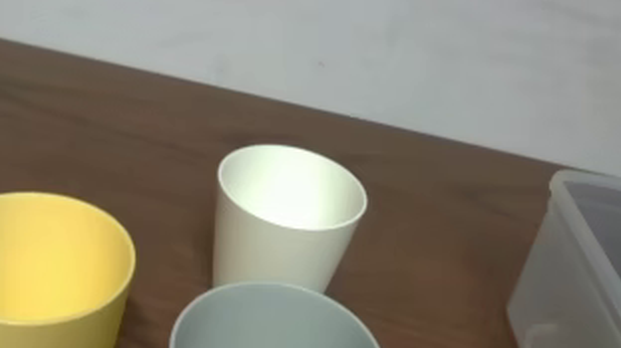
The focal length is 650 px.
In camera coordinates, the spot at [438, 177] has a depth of 22 inches.
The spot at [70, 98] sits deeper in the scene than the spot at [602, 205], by 6 inches.
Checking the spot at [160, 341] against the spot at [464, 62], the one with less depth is the spot at [160, 341].
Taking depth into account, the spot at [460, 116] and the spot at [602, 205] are 10 inches apart.
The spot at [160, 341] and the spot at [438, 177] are 12 inches apart.
